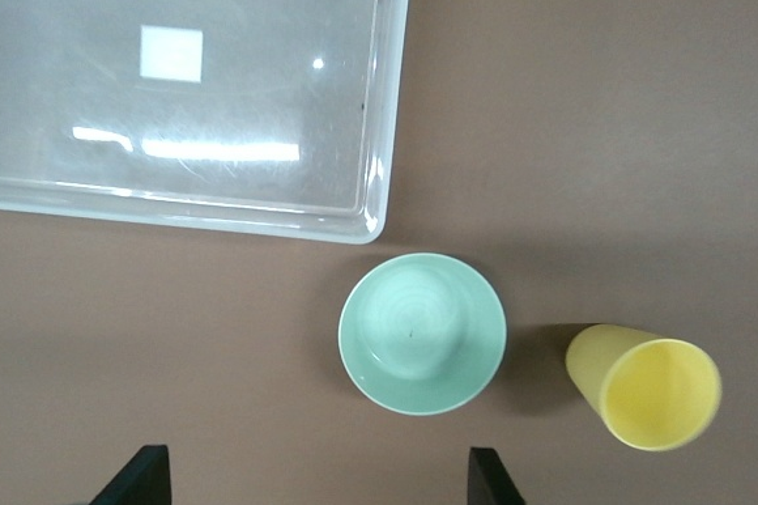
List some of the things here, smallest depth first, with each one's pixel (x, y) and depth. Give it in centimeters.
yellow cup: [652, 391]; 37.0 cm
mint green bowl: [420, 334]; 40.7 cm

